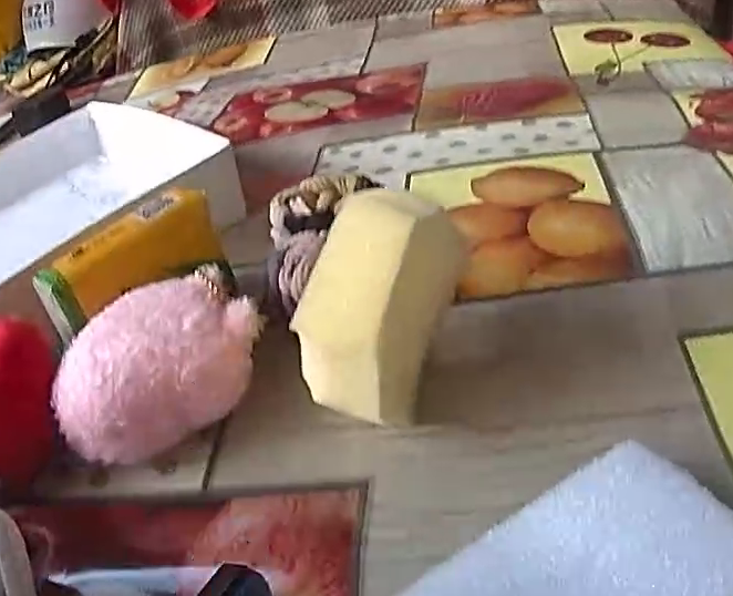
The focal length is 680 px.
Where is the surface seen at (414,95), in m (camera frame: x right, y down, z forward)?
(0.028, -0.138, 0.456)

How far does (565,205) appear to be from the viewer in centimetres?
29.5

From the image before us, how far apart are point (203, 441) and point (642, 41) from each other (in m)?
0.44

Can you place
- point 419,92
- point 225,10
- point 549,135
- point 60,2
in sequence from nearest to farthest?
point 549,135, point 419,92, point 225,10, point 60,2

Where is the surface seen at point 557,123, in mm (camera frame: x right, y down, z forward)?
(105, -102, 373)

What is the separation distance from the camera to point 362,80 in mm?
515

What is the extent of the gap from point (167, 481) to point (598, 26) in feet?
1.62

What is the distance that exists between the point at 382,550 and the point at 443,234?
0.09 meters

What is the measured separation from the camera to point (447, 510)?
0.18 meters

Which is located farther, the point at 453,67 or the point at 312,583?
the point at 453,67

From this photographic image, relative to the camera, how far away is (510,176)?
33.0cm

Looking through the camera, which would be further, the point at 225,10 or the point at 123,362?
the point at 225,10

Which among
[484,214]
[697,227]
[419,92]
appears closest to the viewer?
[697,227]

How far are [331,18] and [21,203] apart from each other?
452 millimetres

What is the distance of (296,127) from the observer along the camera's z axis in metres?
0.45

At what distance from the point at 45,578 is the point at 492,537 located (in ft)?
0.48

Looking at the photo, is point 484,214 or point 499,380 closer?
point 499,380

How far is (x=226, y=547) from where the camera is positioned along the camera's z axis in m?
0.18

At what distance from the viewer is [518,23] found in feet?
1.83

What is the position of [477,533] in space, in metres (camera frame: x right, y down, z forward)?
(0.027, 0.061, 0.168)

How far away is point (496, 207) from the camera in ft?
1.01

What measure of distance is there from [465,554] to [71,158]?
47.6cm

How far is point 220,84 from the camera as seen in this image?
1.968ft
